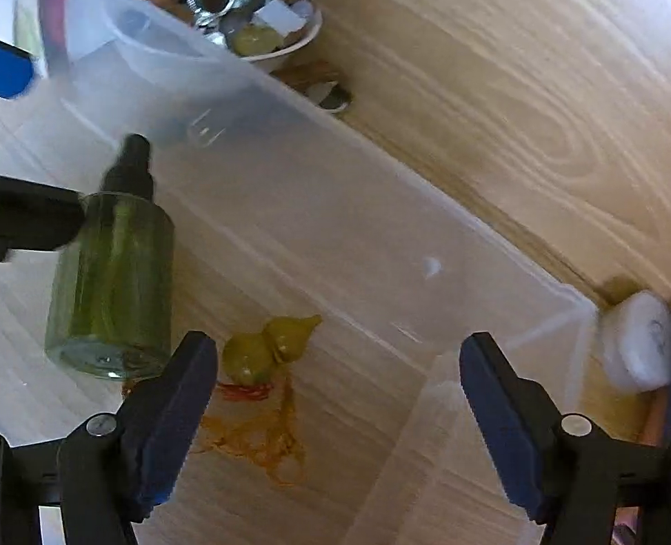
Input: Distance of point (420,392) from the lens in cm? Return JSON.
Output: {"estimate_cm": 17.9}
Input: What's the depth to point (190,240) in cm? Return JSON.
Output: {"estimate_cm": 17.4}
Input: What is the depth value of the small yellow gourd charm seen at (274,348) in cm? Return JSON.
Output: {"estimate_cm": 16.0}
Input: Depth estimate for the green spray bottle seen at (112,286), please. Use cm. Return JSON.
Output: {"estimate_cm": 11.5}
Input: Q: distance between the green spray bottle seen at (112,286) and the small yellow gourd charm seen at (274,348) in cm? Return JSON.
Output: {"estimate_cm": 6.7}
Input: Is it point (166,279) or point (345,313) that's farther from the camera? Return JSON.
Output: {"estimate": "point (345,313)"}
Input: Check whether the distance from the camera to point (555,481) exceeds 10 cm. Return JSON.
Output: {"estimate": false}
